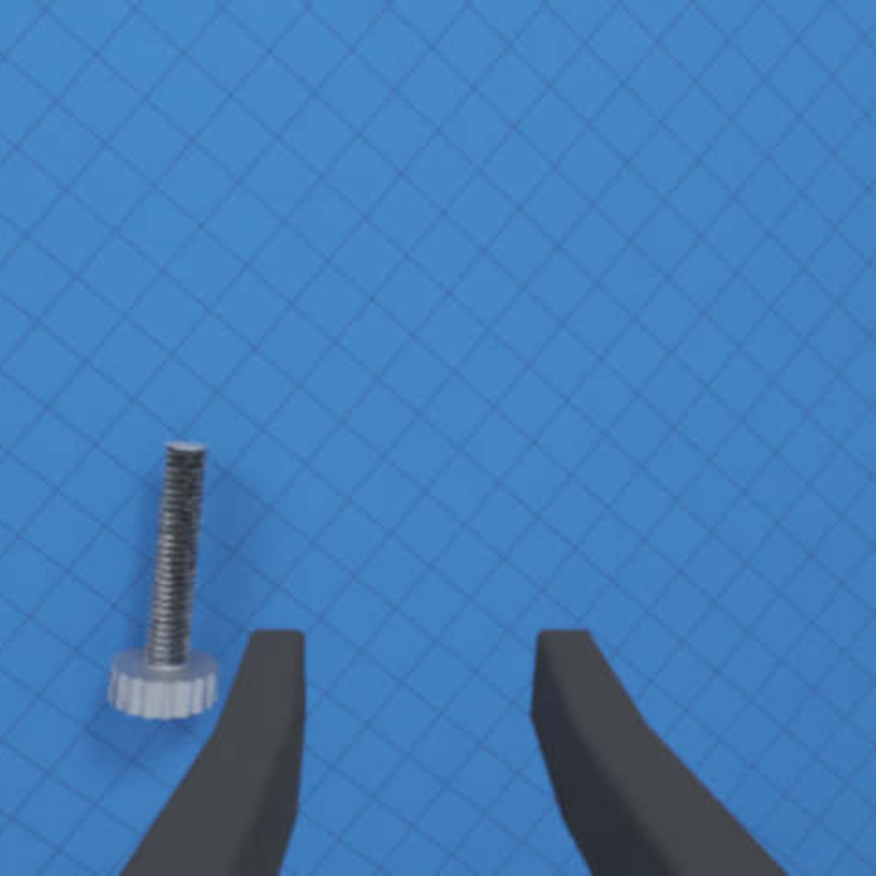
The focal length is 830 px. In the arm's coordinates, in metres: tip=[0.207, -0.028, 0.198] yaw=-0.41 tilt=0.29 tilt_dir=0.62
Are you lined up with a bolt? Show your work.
Bolt: at (166, 659)
Where the gripper would land: (326, 525)
Error right in the image ≈ -0.045 m
Error up in the image ≈ -0.032 m
Image right, in the arm's axes = (cos(yaw), sin(yaw)) = (cos(-0.41), sin(-0.41)) = (0.917, -0.399)
Image up, in the arm's axes = (-sin(yaw), cos(yaw)) = (0.399, 0.917)
Move = error right × image right + error up × image up = -0.045 × (0.917, -0.399) + (-0.032) × (0.399, 0.917) = (-0.054, -0.011) m
New position = tip + move = (0.207, -0.028) + (-0.054, -0.011) = (0.153, -0.039) m
Distance to move = √((-0.054)² + (-0.011)²) = 0.055 m
Lined up (within 0.02 m)? 0.055 ≥ 0.02, so no
